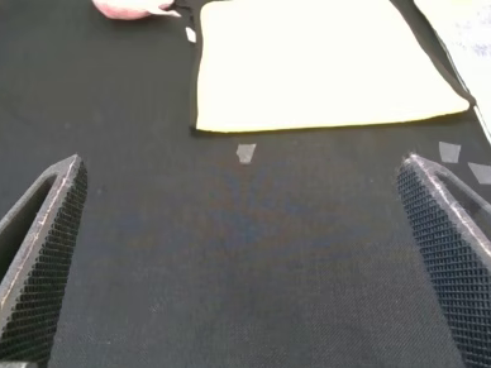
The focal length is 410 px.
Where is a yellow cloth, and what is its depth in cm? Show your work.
Pixel: (316, 63)
Edge pixels: (200, 66), (433, 66)
Size in the image = 433 − 200 = 233 px
Real size ≈ 29.2 cm
Distance = focal length × real size / size in the image = 410 × 29.2 / 233 = 51.4 cm
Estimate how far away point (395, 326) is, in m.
0.311
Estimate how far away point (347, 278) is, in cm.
33.9
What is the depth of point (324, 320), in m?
0.316
